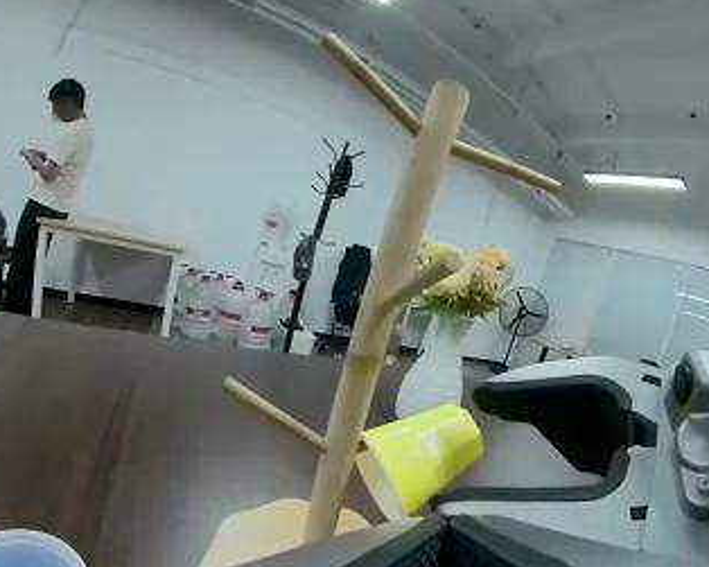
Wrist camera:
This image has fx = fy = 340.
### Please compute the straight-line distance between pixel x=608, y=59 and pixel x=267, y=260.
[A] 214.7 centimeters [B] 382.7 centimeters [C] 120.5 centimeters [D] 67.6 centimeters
[B]

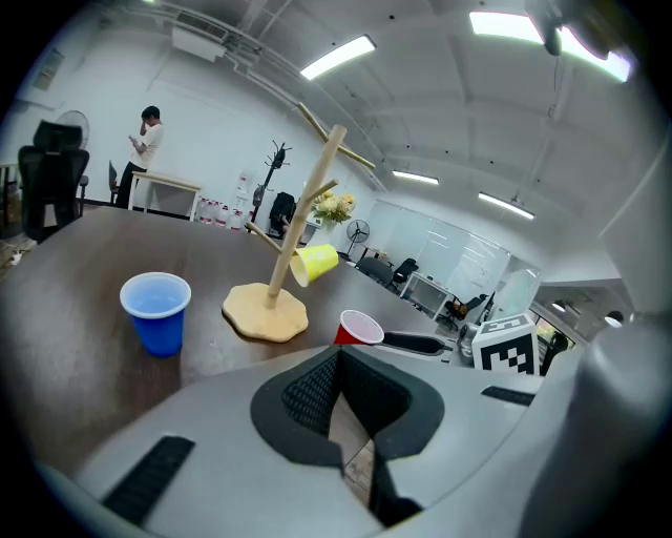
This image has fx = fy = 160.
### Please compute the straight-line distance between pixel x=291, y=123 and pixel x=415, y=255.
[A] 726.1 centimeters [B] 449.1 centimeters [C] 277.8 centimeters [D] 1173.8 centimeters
[B]

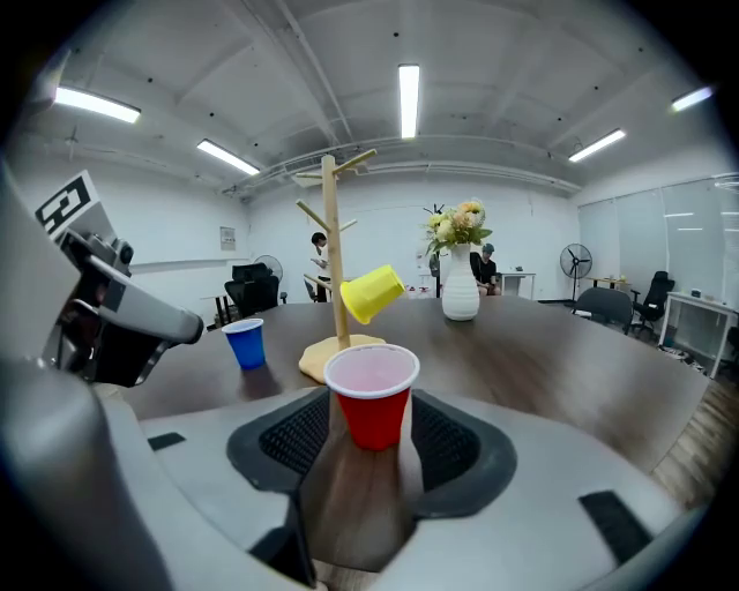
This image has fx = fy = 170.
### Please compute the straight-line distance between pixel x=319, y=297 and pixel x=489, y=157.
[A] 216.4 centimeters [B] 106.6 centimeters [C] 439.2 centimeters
[C]

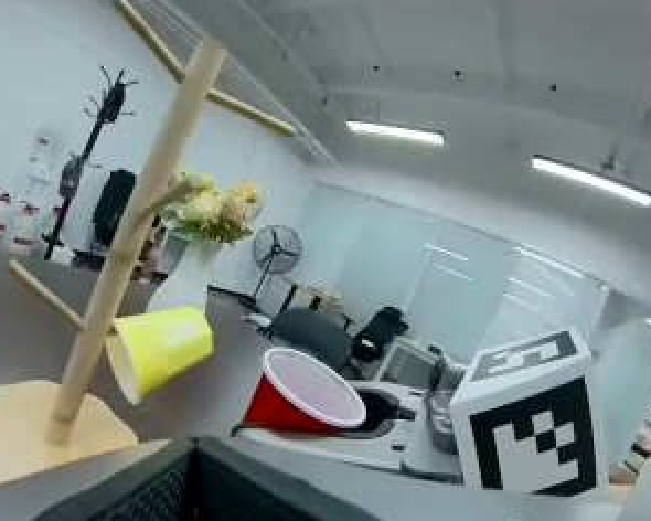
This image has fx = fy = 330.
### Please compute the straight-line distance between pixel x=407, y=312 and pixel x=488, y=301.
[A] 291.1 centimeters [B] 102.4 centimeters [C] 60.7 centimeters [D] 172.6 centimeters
[B]

